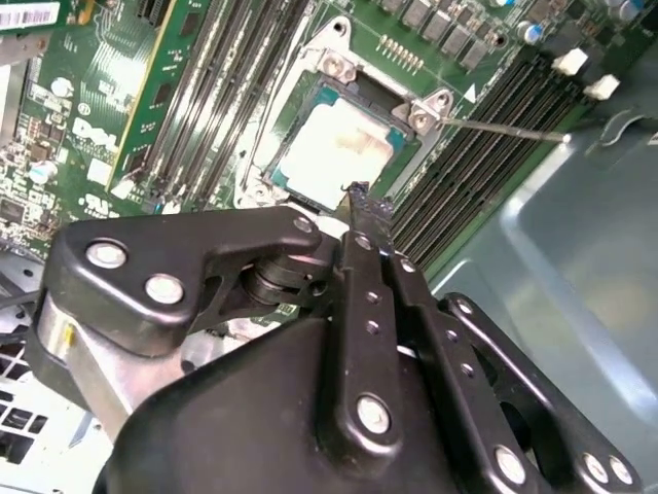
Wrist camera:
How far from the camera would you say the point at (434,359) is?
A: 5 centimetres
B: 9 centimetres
B
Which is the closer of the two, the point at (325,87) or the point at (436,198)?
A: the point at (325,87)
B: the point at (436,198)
A
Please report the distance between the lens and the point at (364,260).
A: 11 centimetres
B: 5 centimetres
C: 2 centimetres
A
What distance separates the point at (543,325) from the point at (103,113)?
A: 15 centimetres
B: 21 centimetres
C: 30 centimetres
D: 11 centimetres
B
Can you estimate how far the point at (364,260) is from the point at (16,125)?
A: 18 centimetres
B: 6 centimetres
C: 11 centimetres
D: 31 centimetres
A
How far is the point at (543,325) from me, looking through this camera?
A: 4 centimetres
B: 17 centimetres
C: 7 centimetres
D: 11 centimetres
B
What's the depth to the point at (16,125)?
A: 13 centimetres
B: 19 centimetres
B
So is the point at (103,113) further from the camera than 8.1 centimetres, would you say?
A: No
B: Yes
B
